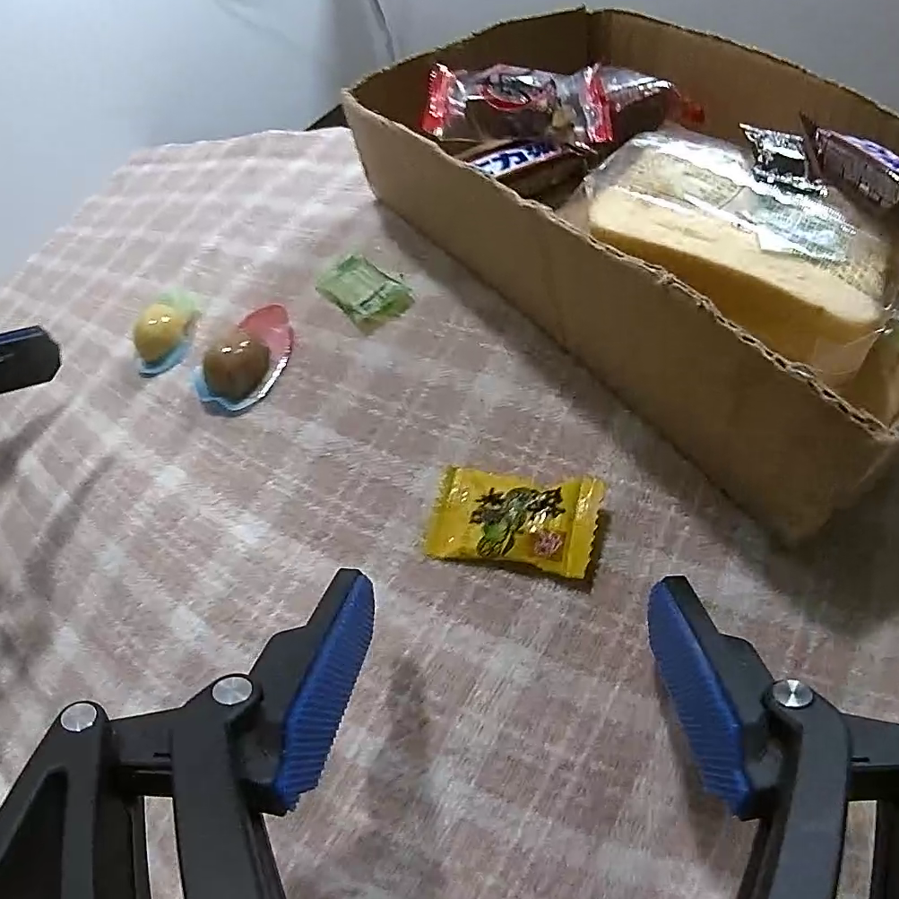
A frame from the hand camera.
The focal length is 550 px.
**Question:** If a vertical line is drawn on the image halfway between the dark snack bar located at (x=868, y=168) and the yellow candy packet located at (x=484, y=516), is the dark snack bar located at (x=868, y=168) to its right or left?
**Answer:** right

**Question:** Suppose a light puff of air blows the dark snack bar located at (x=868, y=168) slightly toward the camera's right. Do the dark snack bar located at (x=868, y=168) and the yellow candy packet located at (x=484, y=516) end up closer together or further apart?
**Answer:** further apart

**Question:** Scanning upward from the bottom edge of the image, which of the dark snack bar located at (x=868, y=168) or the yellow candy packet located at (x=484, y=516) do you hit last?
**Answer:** the dark snack bar

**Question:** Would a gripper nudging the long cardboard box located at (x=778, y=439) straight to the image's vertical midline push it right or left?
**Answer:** left

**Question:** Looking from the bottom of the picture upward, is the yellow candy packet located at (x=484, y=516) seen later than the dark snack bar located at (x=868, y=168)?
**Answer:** no

